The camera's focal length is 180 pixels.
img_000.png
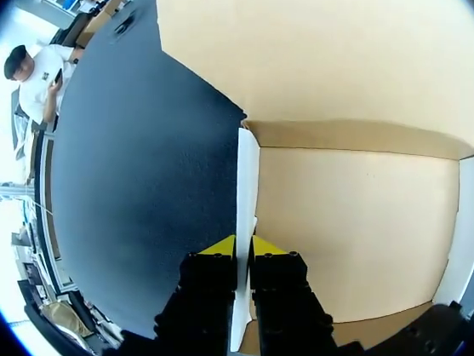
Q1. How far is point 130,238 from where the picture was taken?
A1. 14.9 cm

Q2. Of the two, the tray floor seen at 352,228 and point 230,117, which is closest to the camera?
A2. the tray floor seen at 352,228

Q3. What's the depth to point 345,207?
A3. 9.9 cm

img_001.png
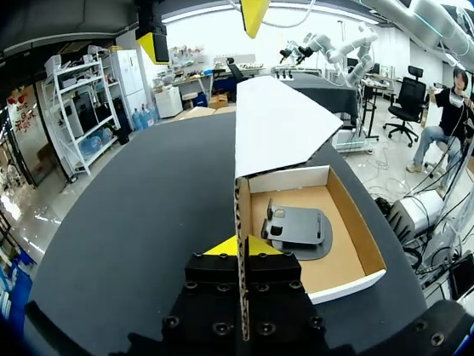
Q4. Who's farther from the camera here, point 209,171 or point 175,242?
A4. point 209,171

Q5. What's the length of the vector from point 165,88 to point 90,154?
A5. 214.7 cm

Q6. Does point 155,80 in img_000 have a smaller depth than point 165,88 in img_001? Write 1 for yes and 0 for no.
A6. 1

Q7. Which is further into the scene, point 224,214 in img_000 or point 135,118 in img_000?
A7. point 135,118 in img_000

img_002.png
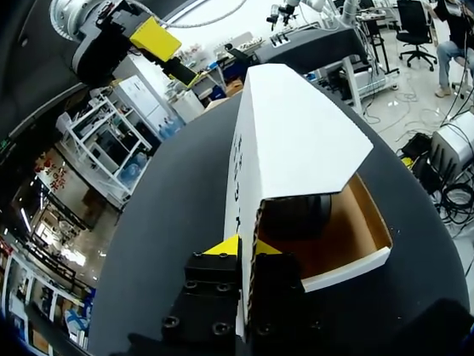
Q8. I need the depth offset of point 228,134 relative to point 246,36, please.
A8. -305.7 cm

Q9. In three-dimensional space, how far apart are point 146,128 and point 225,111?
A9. 382.0 cm

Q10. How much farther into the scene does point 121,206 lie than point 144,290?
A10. 281.8 cm

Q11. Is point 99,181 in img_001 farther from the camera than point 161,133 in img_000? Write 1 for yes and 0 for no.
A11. 1

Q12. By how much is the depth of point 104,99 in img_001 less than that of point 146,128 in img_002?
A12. 98.1 cm

